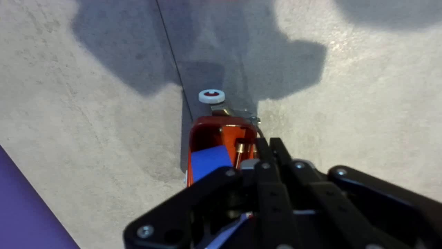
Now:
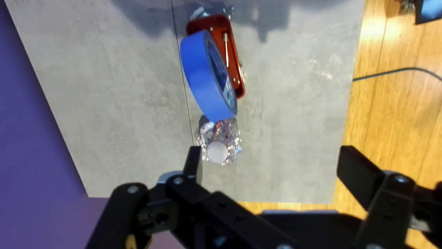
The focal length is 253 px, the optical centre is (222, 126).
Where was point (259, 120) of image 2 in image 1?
hidden
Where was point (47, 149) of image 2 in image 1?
[38, 237]
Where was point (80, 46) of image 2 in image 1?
[52, 113]
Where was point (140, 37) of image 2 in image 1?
[130, 95]
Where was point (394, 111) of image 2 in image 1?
out of view
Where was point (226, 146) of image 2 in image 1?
hidden
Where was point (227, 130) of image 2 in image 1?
hidden
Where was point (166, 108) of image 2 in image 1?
[180, 181]
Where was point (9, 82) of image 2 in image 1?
out of view
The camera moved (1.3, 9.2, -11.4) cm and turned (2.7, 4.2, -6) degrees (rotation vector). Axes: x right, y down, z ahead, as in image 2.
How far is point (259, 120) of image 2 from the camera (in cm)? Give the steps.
Same point in image 1: hidden, so can't triangulate
Depth by eye ≈ 36.5 cm
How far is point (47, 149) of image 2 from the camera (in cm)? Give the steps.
Same point in image 1: (38, 237)
Lens distortion: small
Without the rotation = (38, 237) rotated by (-2.7, -4.2, 6) degrees = (-9, 236)
Parallax in y = 236 - 149 = 87 px
Pixels from centre = 236 - 126 = 110 px
Depth = (focal length × move down - pixels from centre × move ahead) / parallax = (253 × 9.2 - 110 × (-11.4)) / 87 = (2327.6 - (-1254)) / 87 = 3581.6 / 87 = 41.2 cm
